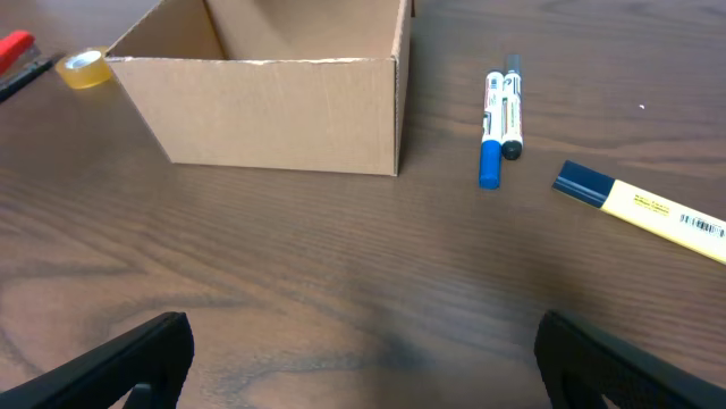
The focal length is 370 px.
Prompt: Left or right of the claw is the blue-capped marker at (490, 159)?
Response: right

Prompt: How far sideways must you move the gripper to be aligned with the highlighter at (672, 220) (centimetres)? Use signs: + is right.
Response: 19.5

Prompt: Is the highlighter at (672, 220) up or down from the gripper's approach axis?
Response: down

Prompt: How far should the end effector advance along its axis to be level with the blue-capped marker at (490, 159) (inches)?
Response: 7.4

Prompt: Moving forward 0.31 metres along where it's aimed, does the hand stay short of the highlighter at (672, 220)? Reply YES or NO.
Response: NO

